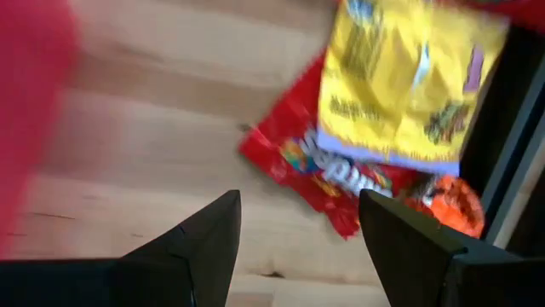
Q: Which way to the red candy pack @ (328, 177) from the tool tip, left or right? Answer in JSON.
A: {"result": "right"}
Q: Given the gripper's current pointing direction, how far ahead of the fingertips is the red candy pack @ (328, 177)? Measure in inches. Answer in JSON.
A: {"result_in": 1.0}
